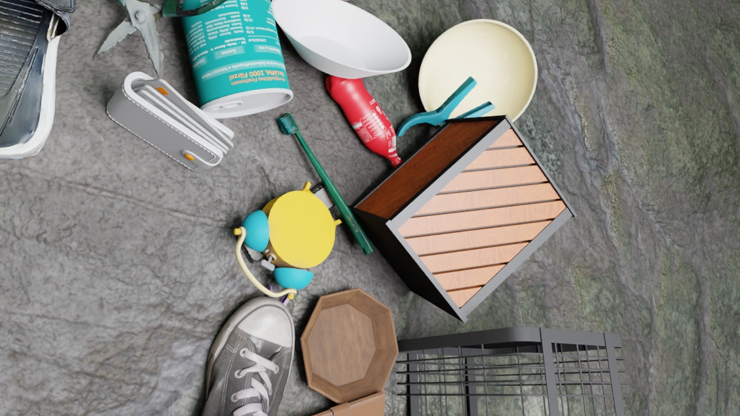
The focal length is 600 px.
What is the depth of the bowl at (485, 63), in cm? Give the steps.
Opposite edges: (419, 69), (538, 69)
Physical size ≈ 15.8 cm
Size in the image = 538 - 419 = 119 px
Depth = focal length × physical size / size in the image = 600 × 15.8 / 119 = 79.7 cm
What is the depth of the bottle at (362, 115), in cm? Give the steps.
Opposite edges: (334, 76), (395, 166)
Physical size ≈ 13.5 cm
Size in the image = √((395 - 334)² + (166 - 76)²) = 109 px
Depth = focal length × physical size / size in the image = 600 × 13.5 / 109 = 74.3 cm
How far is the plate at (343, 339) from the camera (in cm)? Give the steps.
Opposite edges: (349, 289), (349, 401)
Physical size ≈ 12.9 cm
Size in the image = 401 - 289 = 112 px
Depth = focal length × physical size / size in the image = 600 × 12.9 / 112 = 69.1 cm
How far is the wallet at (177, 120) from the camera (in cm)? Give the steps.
Opposite edges: (116, 90), (221, 160)
Physical size ≈ 12.2 cm
Size in the image = √((221 - 116)² + (160 - 90)²) = 126 px
Depth = focal length × physical size / size in the image = 600 × 12.2 / 126 = 58.1 cm
